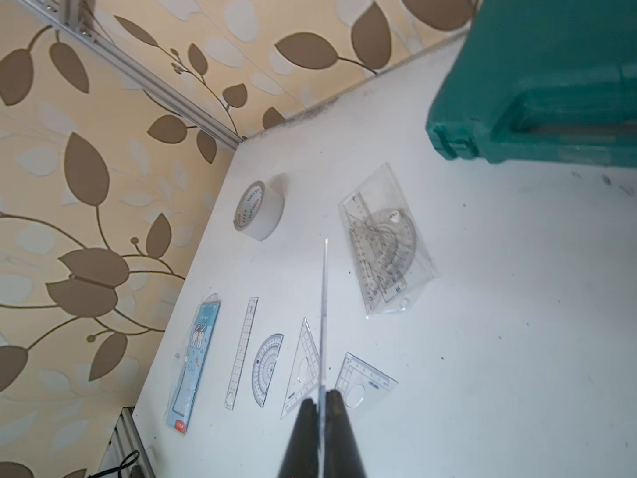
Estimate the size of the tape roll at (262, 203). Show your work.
True span ~ 8.5 cm
Edge pixels: (247, 234), (270, 189)
Apparent span = sqrt((270 - 247)**2 + (234 - 189)**2) = 51 px
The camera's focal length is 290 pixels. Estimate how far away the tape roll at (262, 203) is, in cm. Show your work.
Depth = focal length * true span / apparent span = 290 * 8.5 / 51 = 48.3 cm
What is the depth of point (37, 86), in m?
0.628
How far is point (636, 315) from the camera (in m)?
0.180
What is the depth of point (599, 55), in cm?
19.3
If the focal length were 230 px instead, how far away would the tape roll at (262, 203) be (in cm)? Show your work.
Depth = focal length * true span / apparent span = 230 * 8.5 / 51 = 38.3 cm
